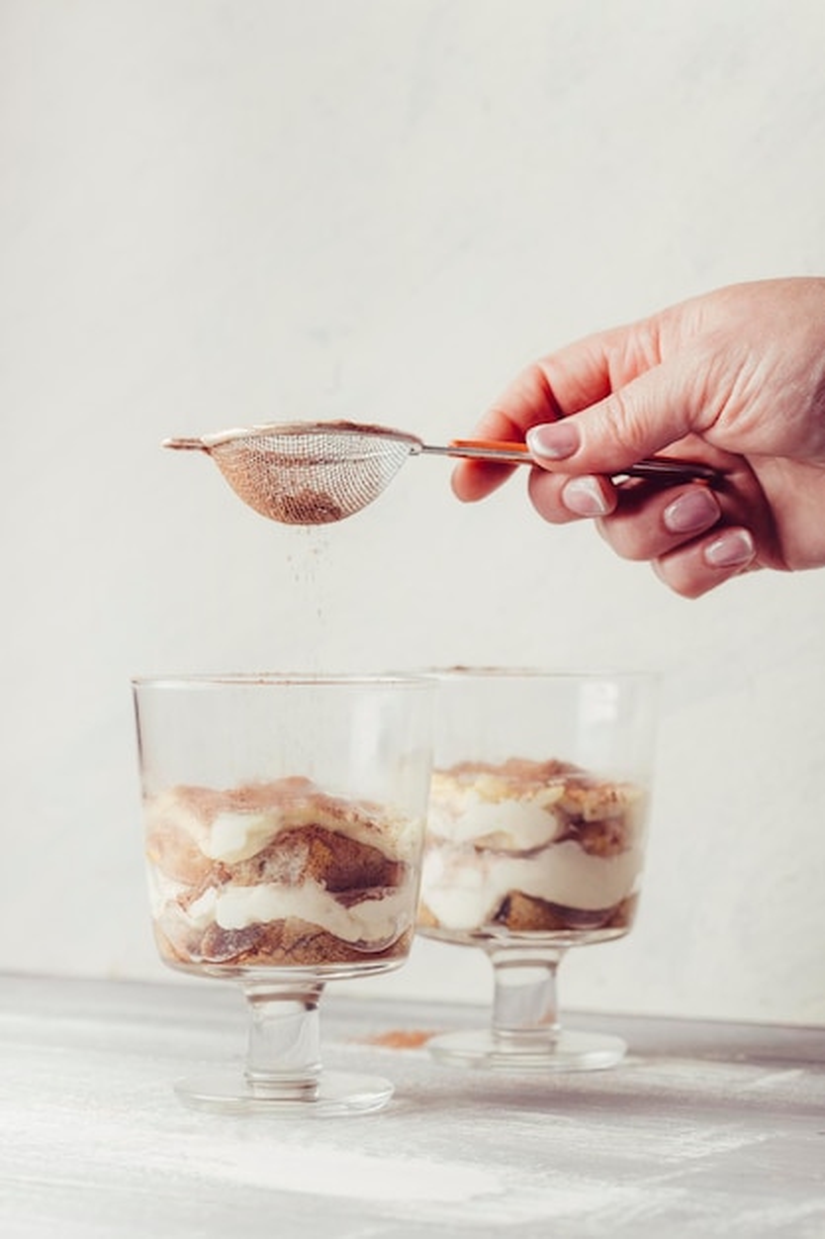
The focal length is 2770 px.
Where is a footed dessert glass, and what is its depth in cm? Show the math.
Position in the image: (283, 857)
Edges: (283, 675), (283, 1111)
Apparent span = 1111 − 675 = 436 px
True span ≈ 12.2 cm
Depth = focal length × true span ÷ apparent span = 2770 × 12.2 ÷ 436 = 77.5 cm
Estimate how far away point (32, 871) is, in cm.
115.8
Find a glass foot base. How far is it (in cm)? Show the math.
Position in the image: (285, 1097)
Edges: (177, 1093), (390, 1095)
Apparent span = √((390 − 177)² + (1095 − 1093)²) = 213 px
True span ≈ 6.1 cm
Depth = focal length × true span ÷ apparent span = 2770 × 6.1 ÷ 213 = 79.3 cm
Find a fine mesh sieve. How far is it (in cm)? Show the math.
Position in the image: (351, 466)
Edges: (165, 446), (711, 470)
Apparent span = √((711 − 165)² + (470 − 446)²) = 547 px
True span ≈ 16.8 cm
Depth = focal length × true span ÷ apparent span = 2770 × 16.8 ÷ 547 = 85.1 cm
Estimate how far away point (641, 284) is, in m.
1.021
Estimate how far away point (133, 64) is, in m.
1.144
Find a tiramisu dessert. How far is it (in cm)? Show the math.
Position in the image: (279, 877)
Edges: (149, 867), (416, 889)
Apparent span = √((416 − 149)² + (889 − 867)²) = 268 px
True span ≈ 7.4 cm
Depth = focal length × true span ÷ apparent span = 2770 × 7.4 ÷ 268 = 76.5 cm
